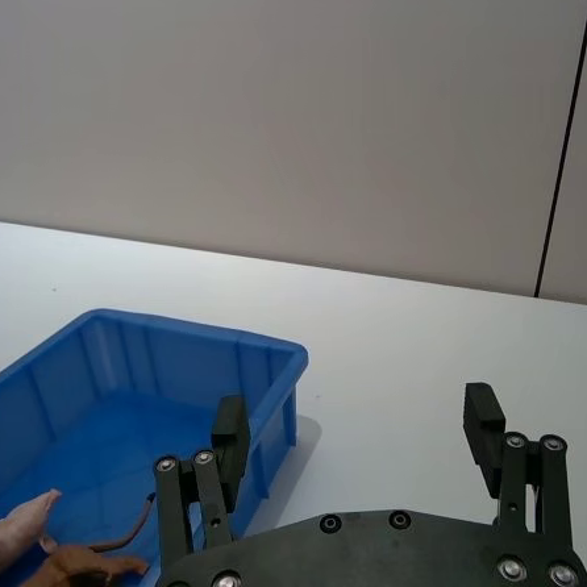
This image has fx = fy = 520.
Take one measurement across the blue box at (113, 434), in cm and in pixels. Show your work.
True size ≈ 15.3 cm
Opposite edges: (109, 310), (118, 534)
Apparent size = sqrt((118 - 109)^2 + (534 - 310)^2) = 224 px
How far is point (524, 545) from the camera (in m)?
0.095
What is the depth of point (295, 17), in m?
0.505
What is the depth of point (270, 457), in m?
0.323
